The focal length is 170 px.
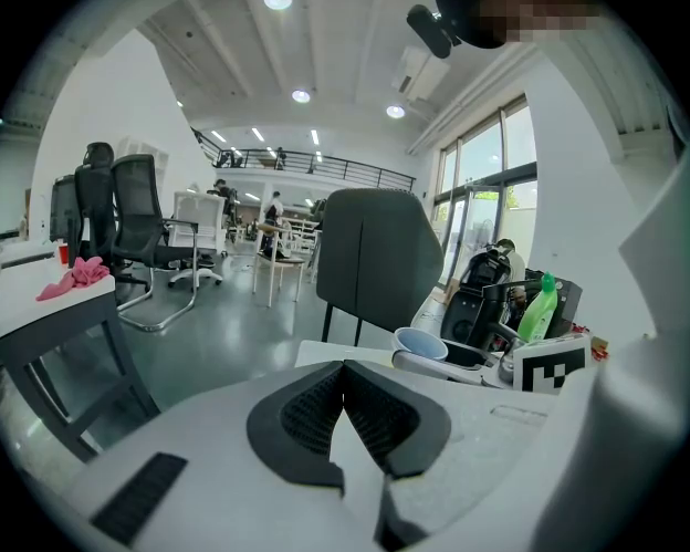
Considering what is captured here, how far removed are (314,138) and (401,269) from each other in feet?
21.503

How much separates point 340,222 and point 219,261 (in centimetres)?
282.6

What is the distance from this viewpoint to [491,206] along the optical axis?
252.0 cm

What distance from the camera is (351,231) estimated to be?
487mm

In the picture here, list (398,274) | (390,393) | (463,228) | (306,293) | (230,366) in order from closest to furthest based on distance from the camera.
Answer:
(390,393) < (398,274) < (230,366) < (306,293) < (463,228)

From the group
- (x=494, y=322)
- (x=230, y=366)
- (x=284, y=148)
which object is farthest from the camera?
(x=284, y=148)

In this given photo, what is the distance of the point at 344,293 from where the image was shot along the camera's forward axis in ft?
1.877

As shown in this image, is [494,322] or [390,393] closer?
[390,393]

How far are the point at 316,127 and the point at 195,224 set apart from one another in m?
6.114

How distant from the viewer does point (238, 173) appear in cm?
483.5

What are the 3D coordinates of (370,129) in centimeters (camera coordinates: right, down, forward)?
(89.8, -504.3, 463.1)

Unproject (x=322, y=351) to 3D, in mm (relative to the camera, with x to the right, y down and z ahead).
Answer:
(-41, 137, 286)

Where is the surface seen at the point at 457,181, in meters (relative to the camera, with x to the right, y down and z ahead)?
(2.921, -2.449, 3.525)

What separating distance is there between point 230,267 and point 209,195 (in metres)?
1.453

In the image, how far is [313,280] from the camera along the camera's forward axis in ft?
8.268

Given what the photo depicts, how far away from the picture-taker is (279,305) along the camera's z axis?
4.748ft

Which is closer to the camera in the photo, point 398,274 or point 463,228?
point 398,274

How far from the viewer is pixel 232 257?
9.484ft

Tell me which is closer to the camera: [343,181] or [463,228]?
[463,228]

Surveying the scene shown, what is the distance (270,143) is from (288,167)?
1.280 m

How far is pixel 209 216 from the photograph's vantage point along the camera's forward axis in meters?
1.185

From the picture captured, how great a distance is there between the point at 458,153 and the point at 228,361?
5862mm

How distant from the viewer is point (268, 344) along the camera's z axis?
92.2 cm
